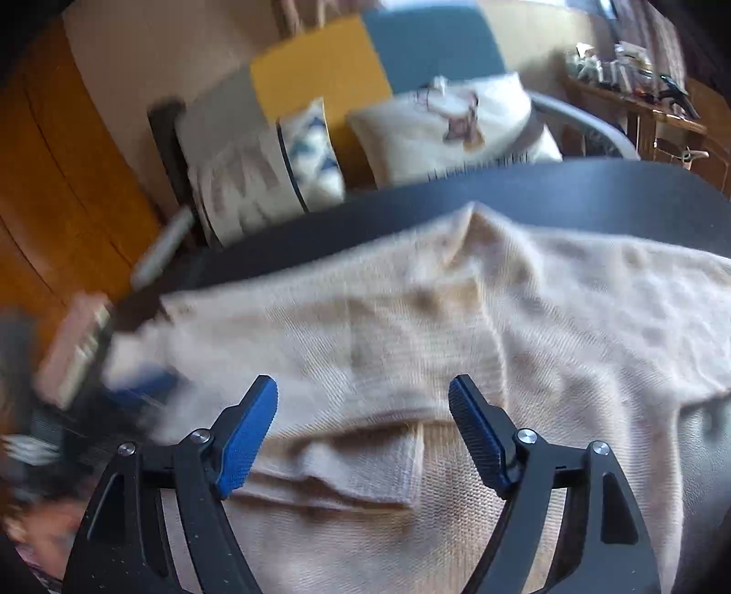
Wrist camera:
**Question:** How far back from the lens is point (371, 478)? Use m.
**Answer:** 0.108

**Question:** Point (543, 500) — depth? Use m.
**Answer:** 0.043

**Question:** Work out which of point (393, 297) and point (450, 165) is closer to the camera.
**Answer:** point (393, 297)

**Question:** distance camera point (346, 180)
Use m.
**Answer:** 0.750

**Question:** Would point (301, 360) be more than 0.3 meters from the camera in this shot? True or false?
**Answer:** False.

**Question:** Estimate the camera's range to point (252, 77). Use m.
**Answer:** 0.615

